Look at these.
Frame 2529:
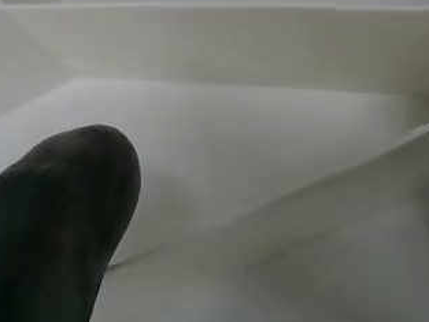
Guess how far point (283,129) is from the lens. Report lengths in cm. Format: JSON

{"value_cm": 12.6}

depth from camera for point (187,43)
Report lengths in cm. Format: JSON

{"value_cm": 12.3}

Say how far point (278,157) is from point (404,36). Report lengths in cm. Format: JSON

{"value_cm": 3.8}

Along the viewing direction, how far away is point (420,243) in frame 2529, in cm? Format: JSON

{"value_cm": 10.7}

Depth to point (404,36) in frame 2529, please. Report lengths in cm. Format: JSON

{"value_cm": 10.2}

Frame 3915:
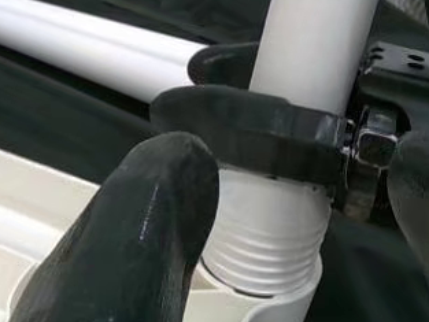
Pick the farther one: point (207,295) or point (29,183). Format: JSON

{"value": "point (29,183)"}

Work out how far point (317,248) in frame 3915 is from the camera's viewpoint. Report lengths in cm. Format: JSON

{"value_cm": 23.1}

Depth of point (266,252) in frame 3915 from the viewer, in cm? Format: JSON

{"value_cm": 21.7}

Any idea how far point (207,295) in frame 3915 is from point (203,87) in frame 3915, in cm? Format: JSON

{"value_cm": 8.8}

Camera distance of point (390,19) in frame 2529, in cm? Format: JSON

{"value_cm": 9.9}

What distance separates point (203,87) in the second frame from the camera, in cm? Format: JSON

{"value_cm": 18.7}

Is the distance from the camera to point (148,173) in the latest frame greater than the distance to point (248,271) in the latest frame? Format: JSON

{"value": false}

